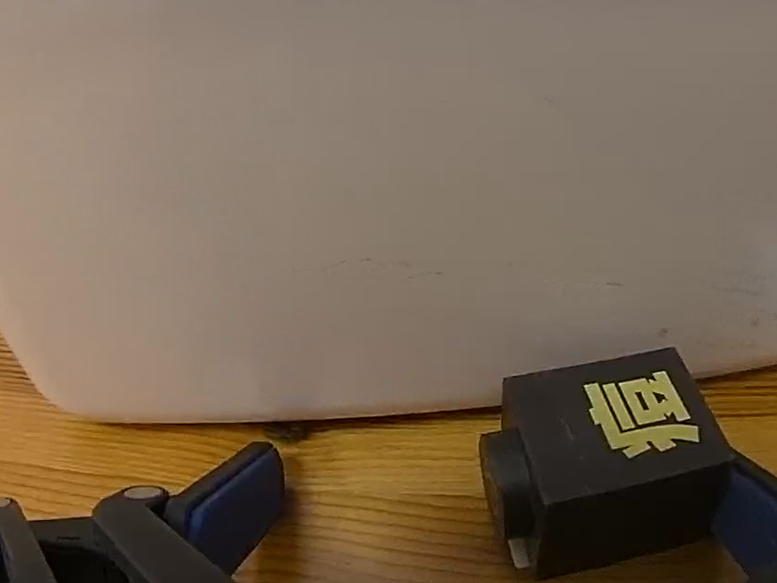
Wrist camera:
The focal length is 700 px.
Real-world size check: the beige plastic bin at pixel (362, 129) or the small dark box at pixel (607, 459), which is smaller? The small dark box
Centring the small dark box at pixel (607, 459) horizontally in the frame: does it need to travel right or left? Left
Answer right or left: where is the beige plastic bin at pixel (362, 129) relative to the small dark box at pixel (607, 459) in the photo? Left
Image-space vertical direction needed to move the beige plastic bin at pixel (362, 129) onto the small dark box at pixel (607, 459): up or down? Down
